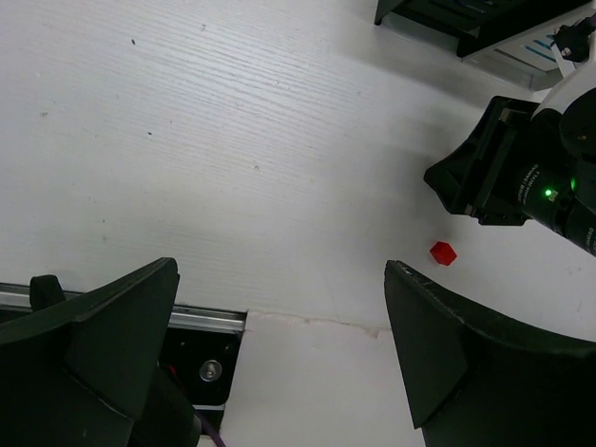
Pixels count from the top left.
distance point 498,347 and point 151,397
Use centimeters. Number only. 19.8
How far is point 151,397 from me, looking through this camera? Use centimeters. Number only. 20.6
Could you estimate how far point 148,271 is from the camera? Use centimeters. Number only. 12.5
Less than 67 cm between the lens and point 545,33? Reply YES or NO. YES.
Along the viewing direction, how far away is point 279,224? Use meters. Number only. 0.350
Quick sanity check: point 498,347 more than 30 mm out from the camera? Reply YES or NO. YES.
